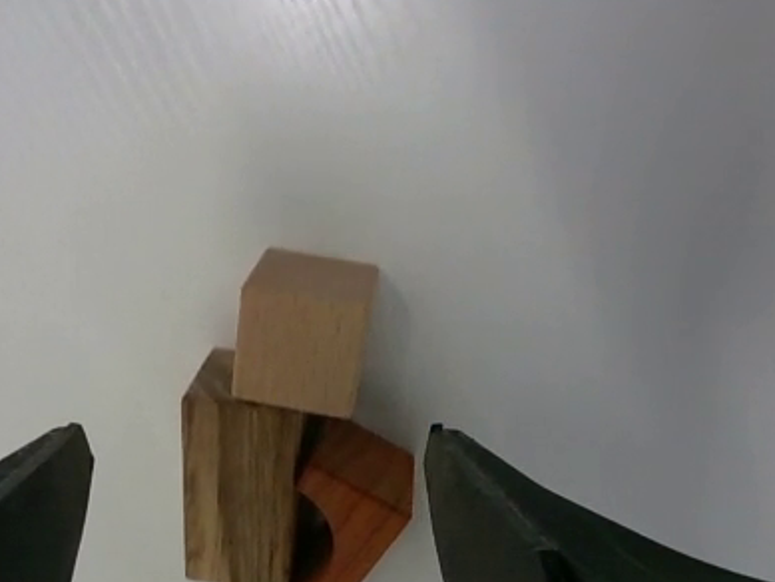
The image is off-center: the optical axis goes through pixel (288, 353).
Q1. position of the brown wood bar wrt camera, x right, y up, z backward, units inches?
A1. (-0.5, -1.4, -8.0)

